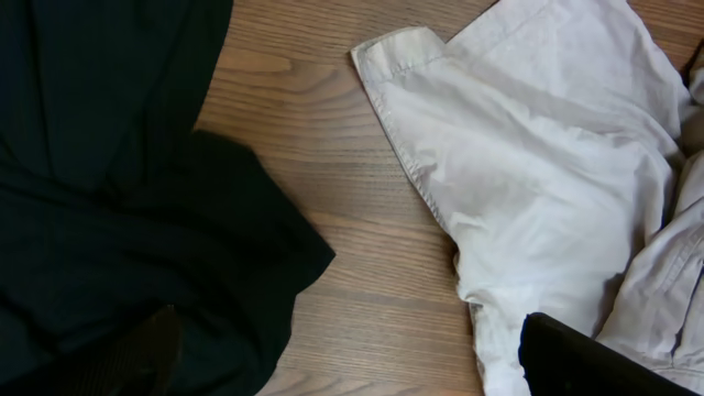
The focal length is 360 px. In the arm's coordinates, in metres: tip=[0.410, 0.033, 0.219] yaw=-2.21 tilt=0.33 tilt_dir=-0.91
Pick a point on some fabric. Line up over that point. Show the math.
Fabric: pixel (531, 110)
Going straight down, the gripper lands at: (330, 200)
Offset right in the image ≈ 0.181 m
Offset up in the image ≈ 0.081 m
Image right, in the arm's axes = (cos(yaw), sin(yaw)) = (cos(-2.21), sin(-2.21)) = (-0.597, -0.803)
Image up, in the arm's axes = (-sin(yaw), cos(yaw)) = (0.803, -0.597)
Move = offset right × image right + offset up × image up = 0.181 × (-0.597, -0.803) + 0.081 × (0.803, -0.597) = (-0.043, -0.194) m
Target = tip + move = (0.410, 0.033) + (-0.043, -0.194) = (0.367, -0.161) m
Distance to move = √((-0.043)² + (-0.194)²) = 0.199 m
Lined up before moving (within 0.02 m)? 0.199 ≥ 0.02, so no
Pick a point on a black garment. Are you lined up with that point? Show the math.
Black garment: pixel (150, 220)
Going straight down, the gripper lands at: (330, 200)
Offset right in the image ≈ -0.144 m
Offset up in the image ≈ -0.011 m
Image right, in the arm's axes = (cos(yaw), sin(yaw)) = (cos(-2.21), sin(-2.21)) = (-0.597, -0.803)
Image up, in the arm's axes = (-sin(yaw), cos(yaw)) = (0.803, -0.597)
Move = offset right × image right + offset up × image up = -0.144 × (-0.597, -0.803) + (-0.011) × (0.803, -0.597) = (0.077, 0.122) m
Target = tip + move = (0.410, 0.033) + (0.077, 0.122) = (0.487, 0.155) m
Distance to move = √(0.077² + 0.122²) = 0.144 m
Lined up (within 0.02 m)? 0.144 ≥ 0.02, so no
